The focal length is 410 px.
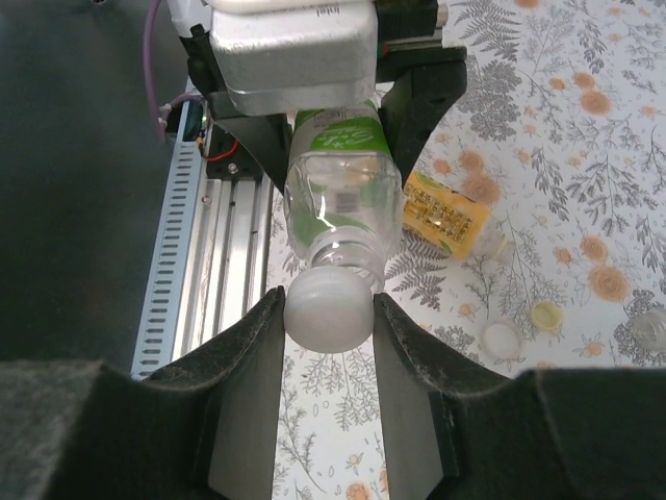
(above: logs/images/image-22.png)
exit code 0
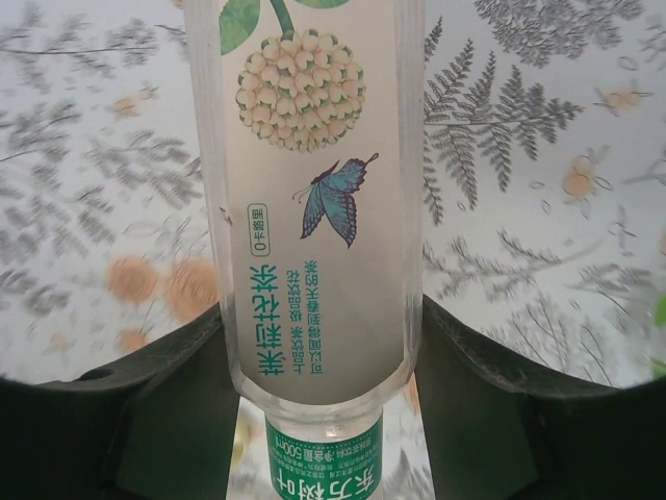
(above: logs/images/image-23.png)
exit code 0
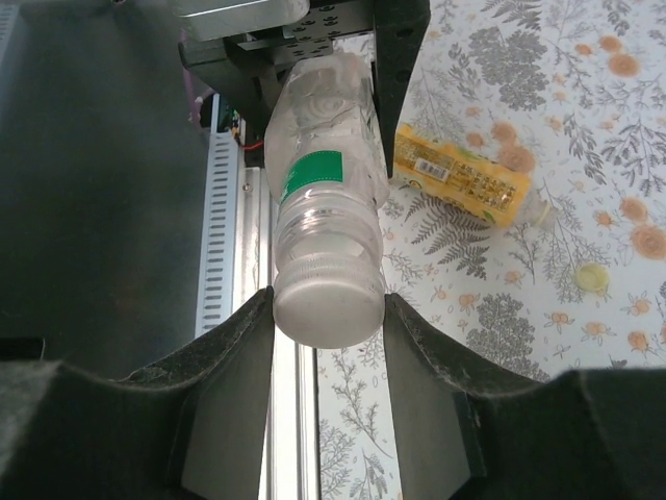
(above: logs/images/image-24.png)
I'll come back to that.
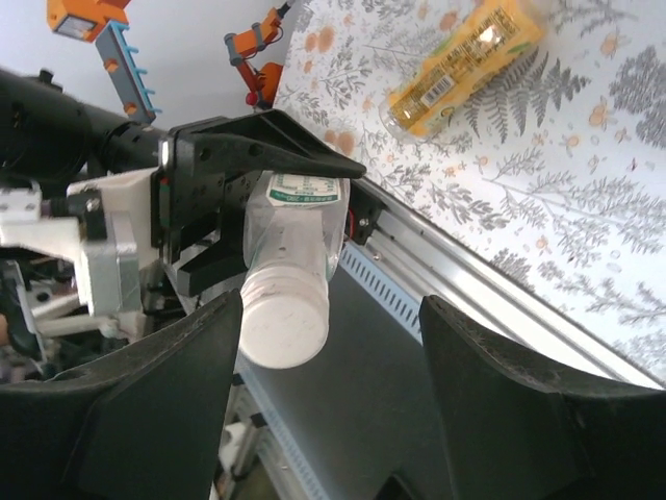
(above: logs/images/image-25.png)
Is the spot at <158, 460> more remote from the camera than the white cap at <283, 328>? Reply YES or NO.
NO.

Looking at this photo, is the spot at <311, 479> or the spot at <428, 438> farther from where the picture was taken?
The spot at <311, 479>.

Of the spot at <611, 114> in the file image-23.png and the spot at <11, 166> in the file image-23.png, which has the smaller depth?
The spot at <611, 114> in the file image-23.png.

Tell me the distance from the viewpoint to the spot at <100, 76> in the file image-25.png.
25.3 inches.

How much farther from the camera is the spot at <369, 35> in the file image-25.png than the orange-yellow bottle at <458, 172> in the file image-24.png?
5.2 inches.

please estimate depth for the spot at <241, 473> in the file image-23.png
3.5 inches.

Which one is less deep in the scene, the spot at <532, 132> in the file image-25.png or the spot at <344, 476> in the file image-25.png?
The spot at <532, 132> in the file image-25.png.

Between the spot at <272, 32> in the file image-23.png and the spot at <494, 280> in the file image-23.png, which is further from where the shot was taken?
The spot at <494, 280> in the file image-23.png.

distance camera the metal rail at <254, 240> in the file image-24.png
19.1 inches.

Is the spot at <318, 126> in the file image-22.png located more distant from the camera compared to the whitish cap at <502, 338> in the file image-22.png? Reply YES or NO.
NO.

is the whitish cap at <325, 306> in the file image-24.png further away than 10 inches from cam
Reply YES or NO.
NO.

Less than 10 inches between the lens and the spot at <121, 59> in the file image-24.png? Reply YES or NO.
NO.

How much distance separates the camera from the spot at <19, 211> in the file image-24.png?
20.5 inches.

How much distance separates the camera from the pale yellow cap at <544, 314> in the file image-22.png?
17.1 inches.

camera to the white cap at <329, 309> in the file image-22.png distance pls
5.4 inches.

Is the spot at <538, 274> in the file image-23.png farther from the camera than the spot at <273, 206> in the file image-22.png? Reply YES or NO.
NO.

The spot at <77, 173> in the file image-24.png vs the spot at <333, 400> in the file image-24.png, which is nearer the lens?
The spot at <333, 400> in the file image-24.png.

